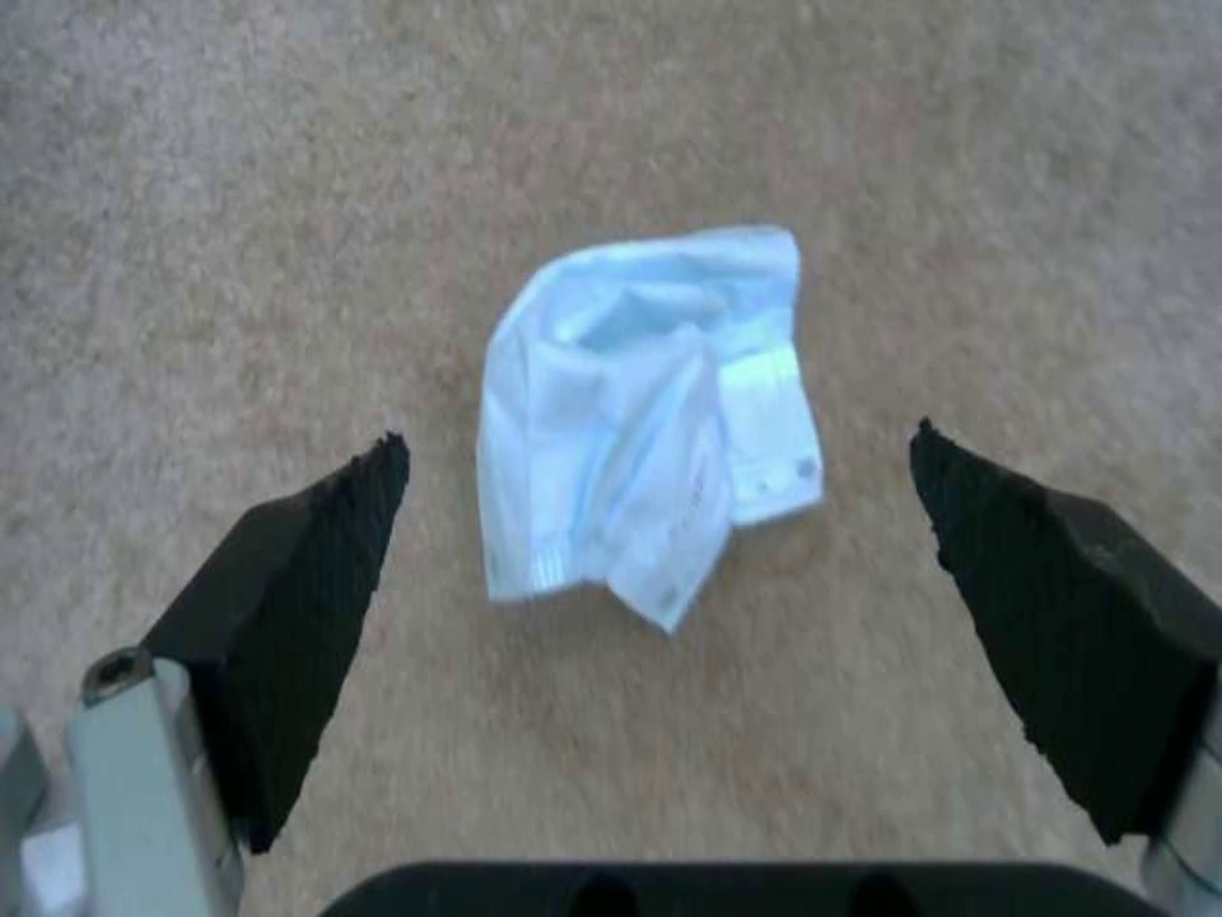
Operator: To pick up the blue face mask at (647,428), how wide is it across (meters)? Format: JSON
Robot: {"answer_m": 0.115}
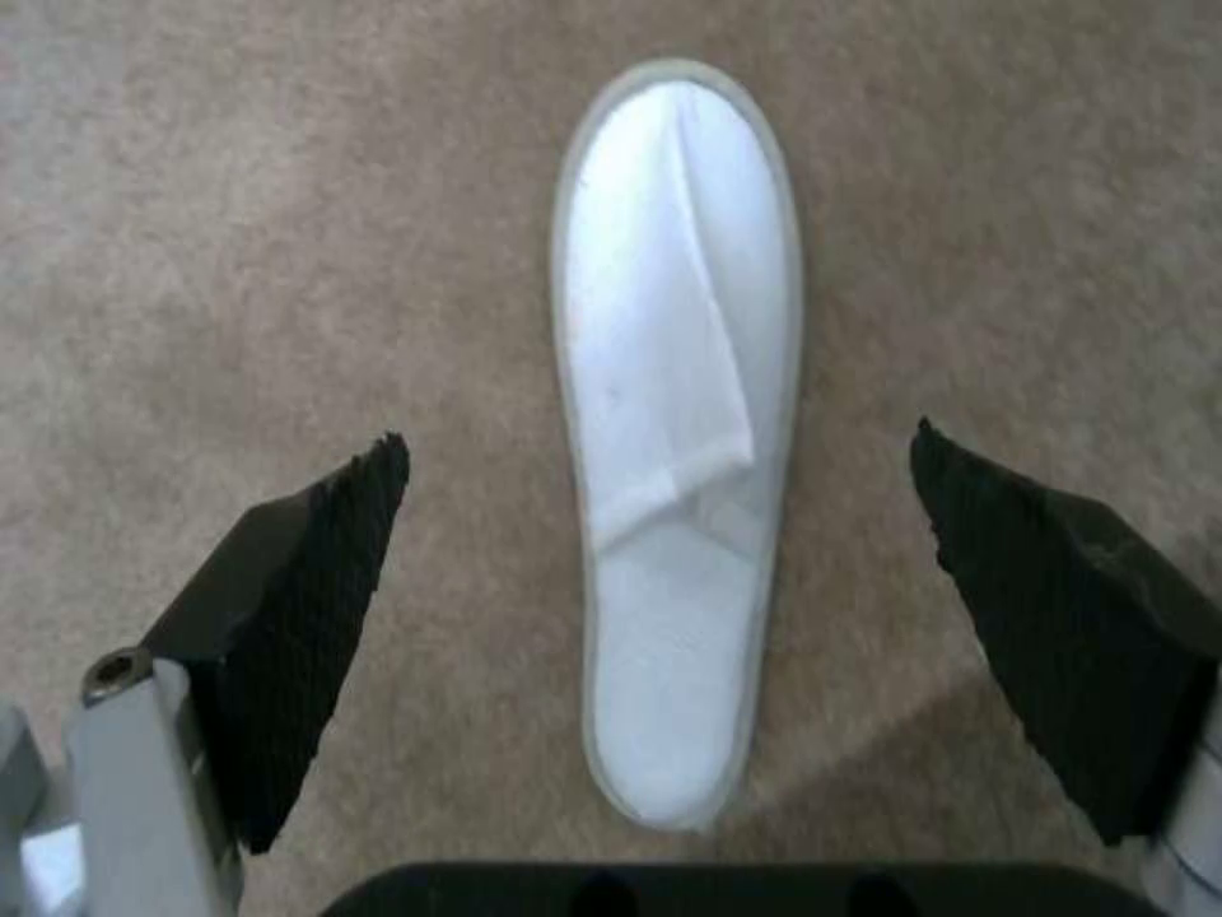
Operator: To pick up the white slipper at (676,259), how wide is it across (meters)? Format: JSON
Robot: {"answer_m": 0.104}
